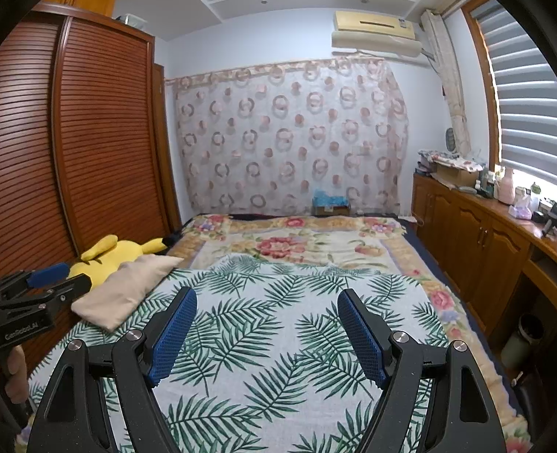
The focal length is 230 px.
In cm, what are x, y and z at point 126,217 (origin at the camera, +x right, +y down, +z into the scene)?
(-78.9, -4.9, 98.1)

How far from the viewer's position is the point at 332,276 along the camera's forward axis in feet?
1.456

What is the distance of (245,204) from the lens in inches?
87.87

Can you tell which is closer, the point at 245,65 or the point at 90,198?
the point at 90,198

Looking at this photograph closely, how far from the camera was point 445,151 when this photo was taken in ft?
5.712

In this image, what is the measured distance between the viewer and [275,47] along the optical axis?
1.636m

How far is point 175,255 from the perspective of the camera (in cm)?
104.7

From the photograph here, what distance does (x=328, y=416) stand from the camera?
0.180 metres

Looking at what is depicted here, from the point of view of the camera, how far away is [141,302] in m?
0.385

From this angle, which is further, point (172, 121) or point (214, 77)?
point (172, 121)

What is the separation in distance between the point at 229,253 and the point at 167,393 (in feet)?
3.083

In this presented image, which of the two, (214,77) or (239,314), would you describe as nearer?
(239,314)

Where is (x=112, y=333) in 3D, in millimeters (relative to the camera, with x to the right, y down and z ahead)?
(-300, 195, 293)

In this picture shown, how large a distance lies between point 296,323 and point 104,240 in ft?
2.735

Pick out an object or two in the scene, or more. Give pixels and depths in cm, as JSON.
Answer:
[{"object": "leaf-print sheet", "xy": [273, 334], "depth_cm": 31.4}]

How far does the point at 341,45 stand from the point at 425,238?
1.920 meters

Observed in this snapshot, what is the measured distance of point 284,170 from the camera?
2.072 m

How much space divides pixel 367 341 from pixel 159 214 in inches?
56.76
